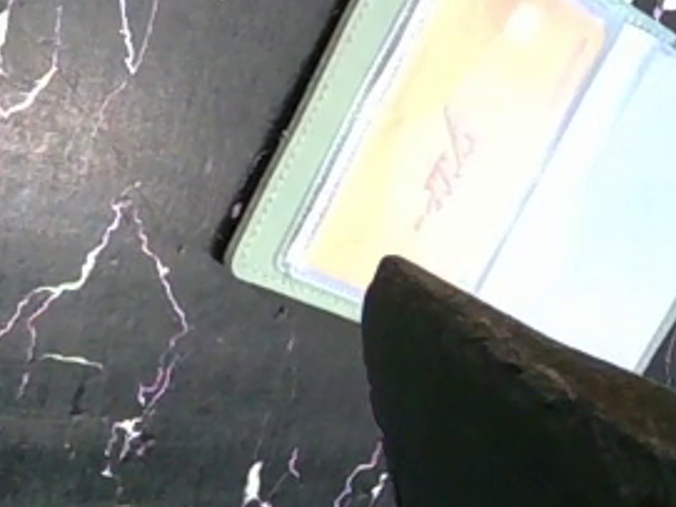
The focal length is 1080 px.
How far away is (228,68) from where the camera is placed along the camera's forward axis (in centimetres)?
24.5

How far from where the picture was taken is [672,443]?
0.298 feet

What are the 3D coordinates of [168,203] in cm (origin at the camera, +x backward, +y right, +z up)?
(-25.0, -3.9, 1.1)

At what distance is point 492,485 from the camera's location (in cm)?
11.3

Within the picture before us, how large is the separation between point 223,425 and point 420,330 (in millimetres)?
162

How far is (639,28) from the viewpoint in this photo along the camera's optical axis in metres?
0.304

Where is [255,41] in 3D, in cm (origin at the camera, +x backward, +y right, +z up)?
(-24.6, -1.9, 4.8)

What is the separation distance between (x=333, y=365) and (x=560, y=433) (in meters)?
0.201

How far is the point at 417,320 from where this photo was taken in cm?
13.3

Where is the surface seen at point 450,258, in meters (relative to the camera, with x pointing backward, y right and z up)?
(-0.298, 0.027, -0.001)

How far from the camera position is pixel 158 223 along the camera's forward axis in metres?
0.250

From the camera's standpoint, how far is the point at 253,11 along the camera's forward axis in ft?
0.797

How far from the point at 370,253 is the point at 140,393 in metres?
0.067

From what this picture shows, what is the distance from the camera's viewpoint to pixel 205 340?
10.67 inches

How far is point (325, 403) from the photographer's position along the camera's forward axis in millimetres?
302

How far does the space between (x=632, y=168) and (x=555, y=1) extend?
0.057 m
